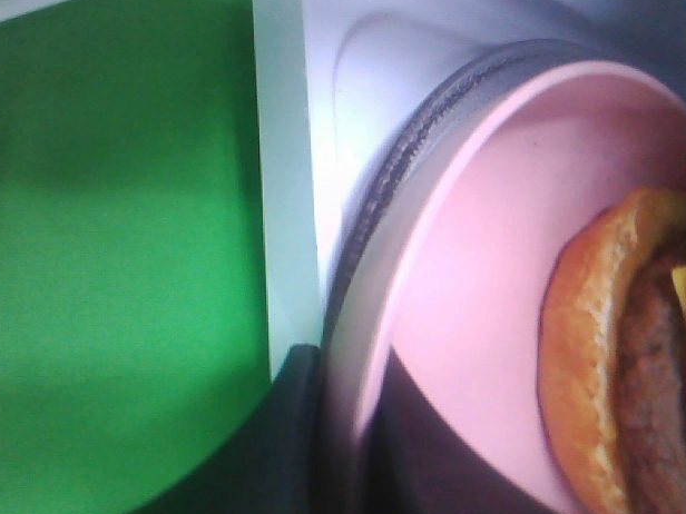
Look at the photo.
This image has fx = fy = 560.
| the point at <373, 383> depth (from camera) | 9.7 cm |
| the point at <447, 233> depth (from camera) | 14.4 cm |
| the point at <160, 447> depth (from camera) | 14.0 cm |
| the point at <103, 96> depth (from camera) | 14.0 cm |
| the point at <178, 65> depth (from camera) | 15.1 cm |
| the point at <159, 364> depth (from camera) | 14.1 cm |
